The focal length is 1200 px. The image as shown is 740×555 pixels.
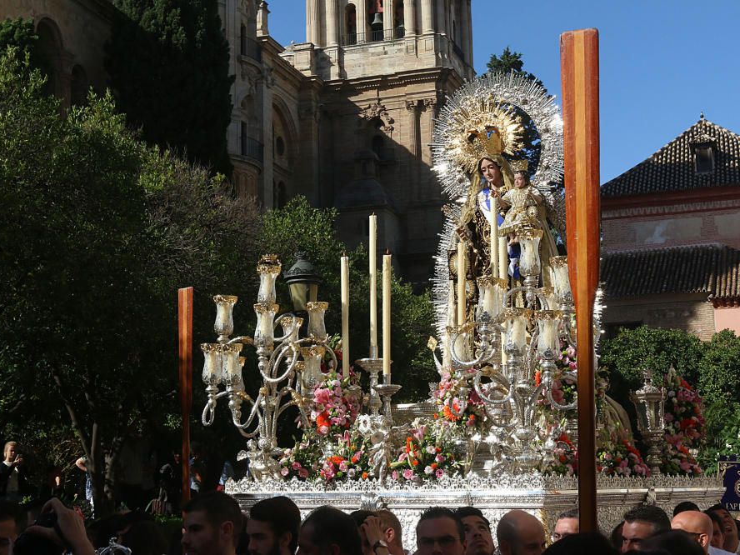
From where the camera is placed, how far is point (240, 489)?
10.7 meters

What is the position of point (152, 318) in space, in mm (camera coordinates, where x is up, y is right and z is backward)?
(-683, -3594, -19919)

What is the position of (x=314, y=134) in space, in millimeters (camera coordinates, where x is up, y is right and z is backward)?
(6701, -2598, -56316)

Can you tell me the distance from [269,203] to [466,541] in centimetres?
4343

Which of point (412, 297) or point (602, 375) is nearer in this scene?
point (602, 375)

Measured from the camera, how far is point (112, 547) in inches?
208

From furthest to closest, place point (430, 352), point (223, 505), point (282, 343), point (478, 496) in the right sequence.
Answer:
point (430, 352), point (282, 343), point (478, 496), point (223, 505)

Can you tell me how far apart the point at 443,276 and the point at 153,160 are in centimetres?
1555

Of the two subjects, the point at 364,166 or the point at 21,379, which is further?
the point at 364,166

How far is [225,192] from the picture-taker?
32924 millimetres

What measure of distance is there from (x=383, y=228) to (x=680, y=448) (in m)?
41.7

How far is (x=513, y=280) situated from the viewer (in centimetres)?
1140

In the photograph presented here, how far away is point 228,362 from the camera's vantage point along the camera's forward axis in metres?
10.5

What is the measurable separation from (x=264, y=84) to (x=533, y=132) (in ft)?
123

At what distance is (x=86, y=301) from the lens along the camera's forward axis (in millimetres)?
18506

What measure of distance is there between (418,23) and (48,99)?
38.7 meters

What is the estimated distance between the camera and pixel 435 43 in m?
56.3

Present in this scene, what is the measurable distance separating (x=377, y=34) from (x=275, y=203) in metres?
11.7

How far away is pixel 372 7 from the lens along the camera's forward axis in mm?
59877

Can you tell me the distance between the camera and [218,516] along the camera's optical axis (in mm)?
5121

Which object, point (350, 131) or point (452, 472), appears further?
point (350, 131)

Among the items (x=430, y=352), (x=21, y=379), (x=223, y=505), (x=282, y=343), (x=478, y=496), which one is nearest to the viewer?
(x=223, y=505)

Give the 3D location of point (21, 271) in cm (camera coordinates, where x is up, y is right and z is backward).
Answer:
(10, -534, -1846)
